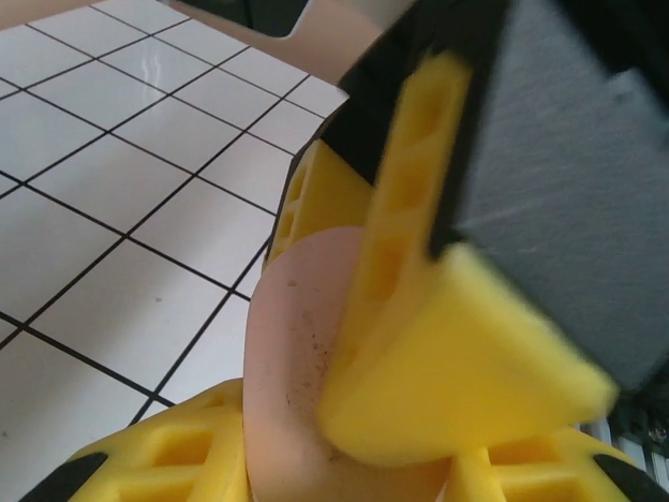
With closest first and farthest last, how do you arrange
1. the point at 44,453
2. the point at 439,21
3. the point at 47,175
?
the point at 439,21 → the point at 44,453 → the point at 47,175

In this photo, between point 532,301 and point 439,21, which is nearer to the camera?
point 532,301

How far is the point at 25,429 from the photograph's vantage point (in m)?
0.24

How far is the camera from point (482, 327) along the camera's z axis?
49 millimetres

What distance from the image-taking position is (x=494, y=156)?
49mm

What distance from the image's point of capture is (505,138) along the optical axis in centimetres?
4.9

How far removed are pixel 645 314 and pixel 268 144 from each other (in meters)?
0.46

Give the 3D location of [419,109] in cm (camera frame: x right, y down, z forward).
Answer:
(1.4, -2.2, 6.7)

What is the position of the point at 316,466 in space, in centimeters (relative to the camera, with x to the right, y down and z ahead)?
(-0.3, 3.6, 7.1)

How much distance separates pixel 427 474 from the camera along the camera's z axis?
71mm

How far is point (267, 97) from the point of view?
1.800 feet

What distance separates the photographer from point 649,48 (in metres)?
0.07

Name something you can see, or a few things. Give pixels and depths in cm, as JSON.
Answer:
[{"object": "charging case", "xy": [299, 360], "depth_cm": 7.4}]

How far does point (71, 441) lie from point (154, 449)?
0.23 meters

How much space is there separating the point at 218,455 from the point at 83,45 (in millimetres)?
597

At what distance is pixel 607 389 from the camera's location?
54 mm

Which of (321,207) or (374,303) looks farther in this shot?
(321,207)

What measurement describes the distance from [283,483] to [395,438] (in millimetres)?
21
